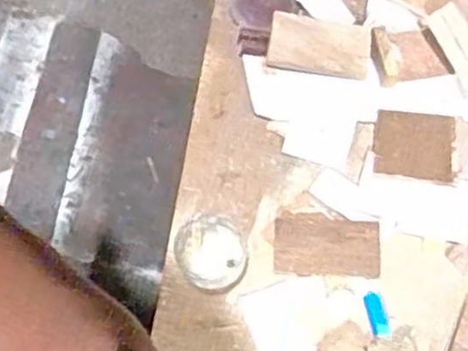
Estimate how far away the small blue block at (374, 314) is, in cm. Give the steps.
Endpoints: (370, 291), (383, 337)
Actual span ≈ 4.8 cm
Span in the image = sqrt((383 - 370)^2 + (337 - 291)^2) = 48 px
Focal length ≈ 680 px
Depth = focal length * actual span / span in the image = 680 * 4.8 / 48 = 68.0 cm
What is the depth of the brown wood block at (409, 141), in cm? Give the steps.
Endpoints: (372, 148), (453, 148)
Actual span ≈ 8.9 cm
Span in the image = 453 - 372 = 81 px
Depth = focal length * actual span / span in the image = 680 * 8.9 / 81 = 74.7 cm
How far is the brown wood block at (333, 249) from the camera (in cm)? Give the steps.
Endpoints: (273, 242), (380, 247)
Actual span ≈ 11.0 cm
Span in the image = sqrt((380 - 273)^2 + (247 - 242)^2) = 107 px
Depth = focal length * actual span / span in the image = 680 * 11.0 / 107 = 69.9 cm
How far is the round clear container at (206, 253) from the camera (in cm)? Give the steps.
Endpoints: (210, 214), (210, 292)
Actual span ≈ 7.6 cm
Span in the image = 292 - 214 = 78 px
Depth = focal length * actual span / span in the image = 680 * 7.6 / 78 = 66.3 cm
